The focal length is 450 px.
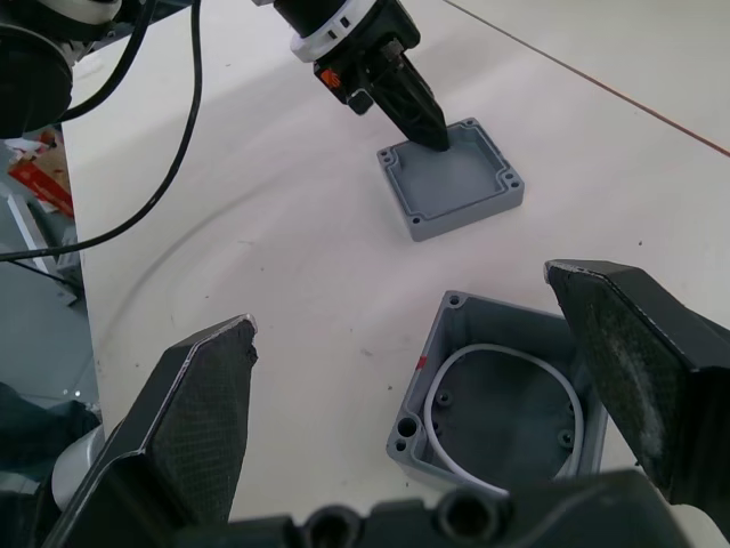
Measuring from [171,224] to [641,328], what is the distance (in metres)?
0.295

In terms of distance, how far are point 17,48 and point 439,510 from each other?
0.972ft

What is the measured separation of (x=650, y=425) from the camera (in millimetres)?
68

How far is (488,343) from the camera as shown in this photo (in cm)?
21.6

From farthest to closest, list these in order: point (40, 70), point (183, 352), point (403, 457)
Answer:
point (40, 70)
point (403, 457)
point (183, 352)

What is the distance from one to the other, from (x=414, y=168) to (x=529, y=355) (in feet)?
0.494

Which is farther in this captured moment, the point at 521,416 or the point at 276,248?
the point at 276,248

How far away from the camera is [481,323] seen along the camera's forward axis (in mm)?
209

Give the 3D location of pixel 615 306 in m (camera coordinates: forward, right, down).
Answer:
(0.076, 0.043, 0.006)

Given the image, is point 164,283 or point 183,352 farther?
point 164,283

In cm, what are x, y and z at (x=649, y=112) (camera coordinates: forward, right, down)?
(31.7, 20.5, -11.5)

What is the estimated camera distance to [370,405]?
209mm

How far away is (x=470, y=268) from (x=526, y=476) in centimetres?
11.3

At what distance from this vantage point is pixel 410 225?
0.264m

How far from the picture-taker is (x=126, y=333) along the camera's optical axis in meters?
0.259

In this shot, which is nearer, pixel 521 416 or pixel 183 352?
pixel 183 352

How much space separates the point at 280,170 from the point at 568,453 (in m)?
0.249

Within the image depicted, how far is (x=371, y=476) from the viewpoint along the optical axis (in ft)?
0.620

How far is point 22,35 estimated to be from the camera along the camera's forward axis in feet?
0.740

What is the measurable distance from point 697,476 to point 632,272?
0.033 m

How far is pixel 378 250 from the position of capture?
0.269 metres

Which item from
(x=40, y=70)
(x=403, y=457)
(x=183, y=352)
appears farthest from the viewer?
(x=40, y=70)

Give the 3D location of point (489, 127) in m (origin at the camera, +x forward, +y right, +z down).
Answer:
(0.323, 0.090, -0.106)
